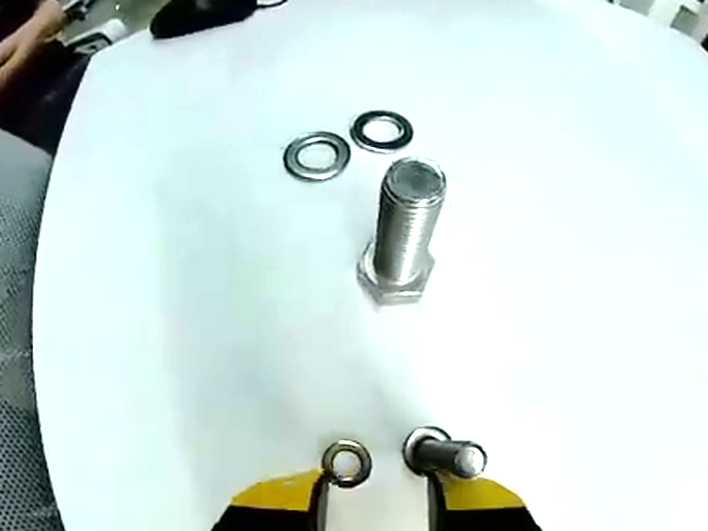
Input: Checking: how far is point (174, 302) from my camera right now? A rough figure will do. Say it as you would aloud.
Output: Fifteen centimetres.
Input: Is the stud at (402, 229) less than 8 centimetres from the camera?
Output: No.
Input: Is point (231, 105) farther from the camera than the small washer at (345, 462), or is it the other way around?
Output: Point (231, 105).
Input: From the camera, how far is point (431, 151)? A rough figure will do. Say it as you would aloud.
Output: Nineteen centimetres.
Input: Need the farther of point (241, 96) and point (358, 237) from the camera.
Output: Point (241, 96).
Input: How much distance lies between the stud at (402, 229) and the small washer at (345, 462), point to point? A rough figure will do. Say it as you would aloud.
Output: Nine centimetres.
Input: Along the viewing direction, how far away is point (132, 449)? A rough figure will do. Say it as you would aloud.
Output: Twelve centimetres.
